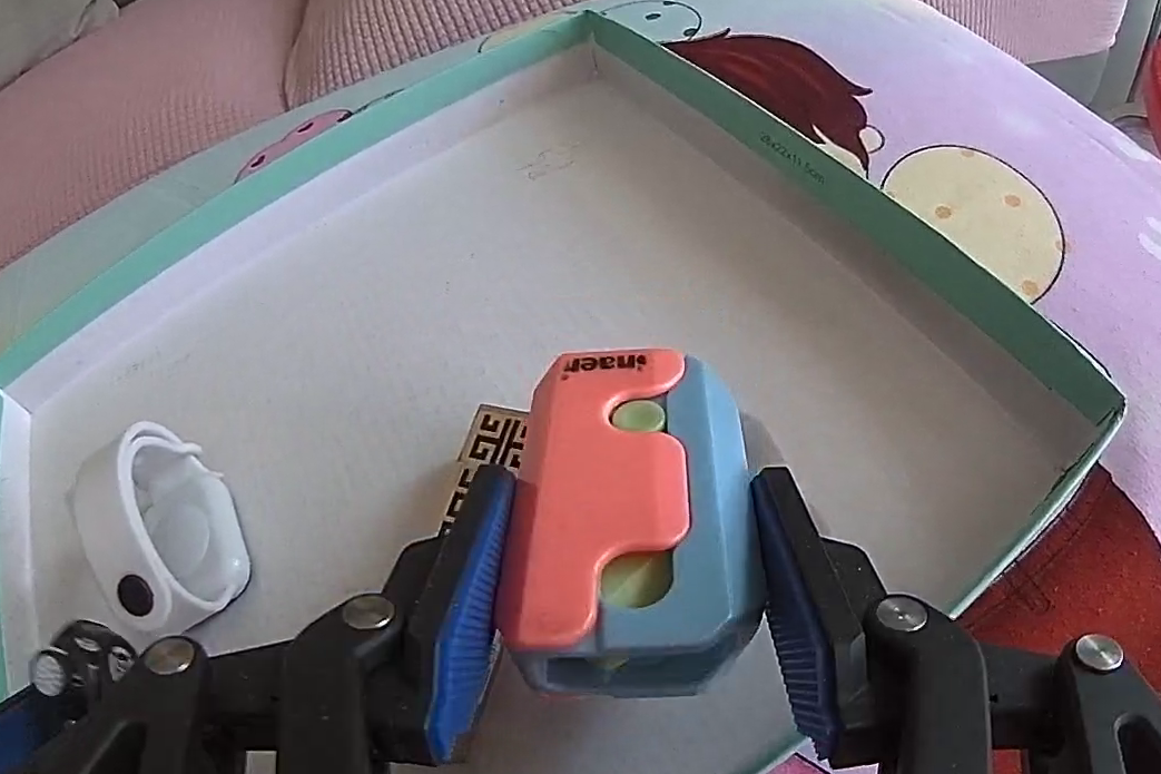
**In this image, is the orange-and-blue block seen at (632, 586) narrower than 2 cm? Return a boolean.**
false

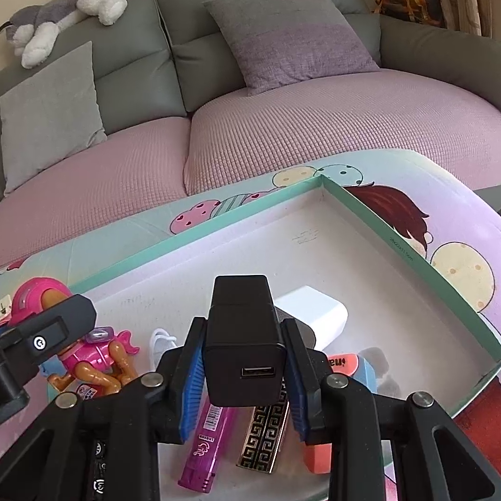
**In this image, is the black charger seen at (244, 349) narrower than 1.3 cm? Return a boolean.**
false

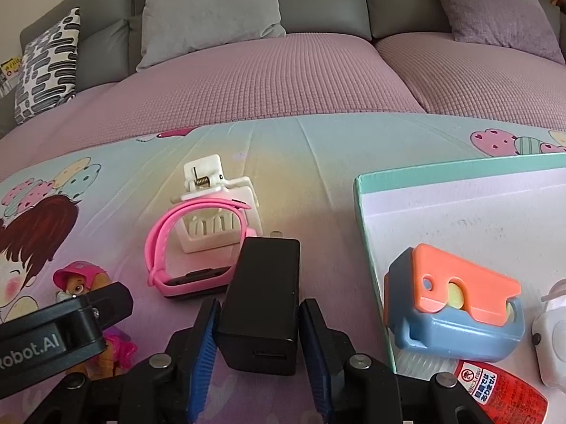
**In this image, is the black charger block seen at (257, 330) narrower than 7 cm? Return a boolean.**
true

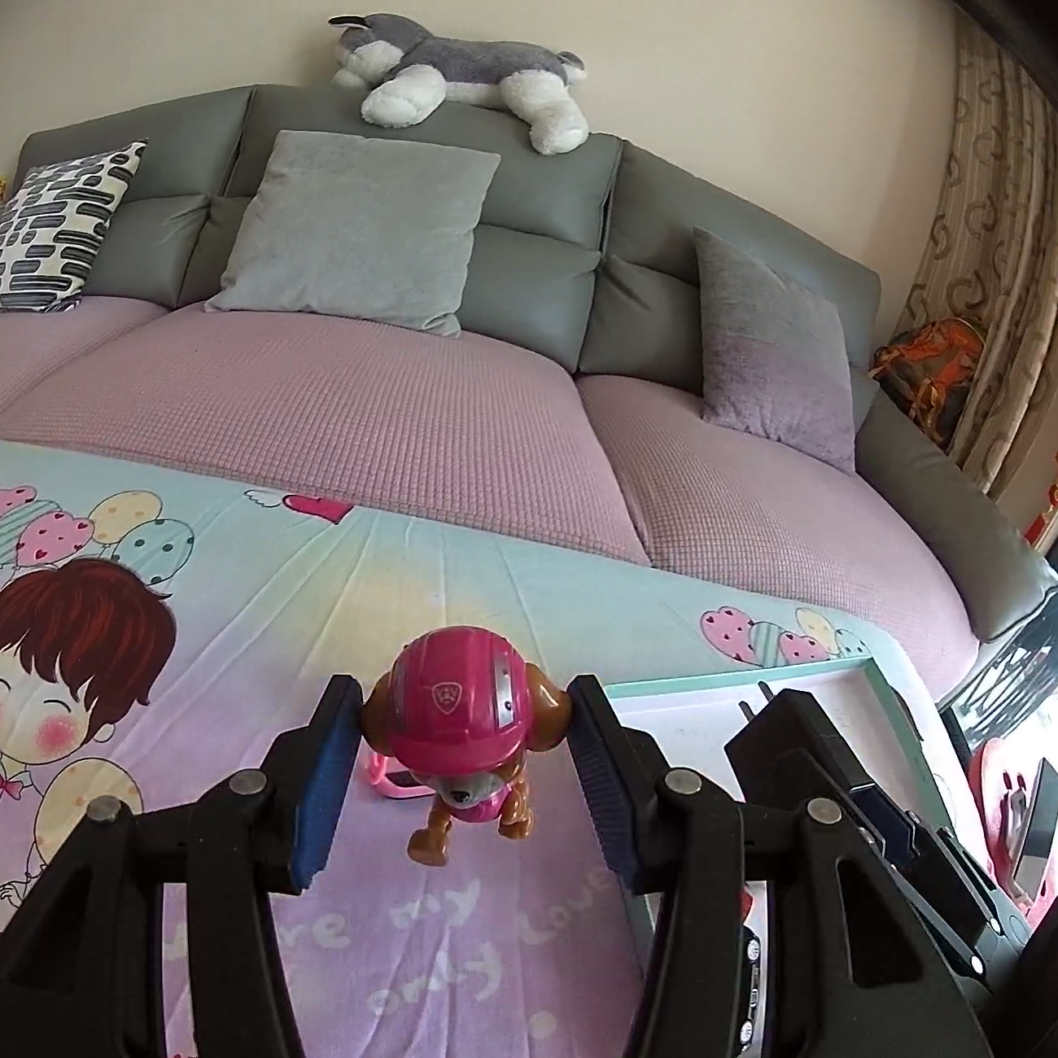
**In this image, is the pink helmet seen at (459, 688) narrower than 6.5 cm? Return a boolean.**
true

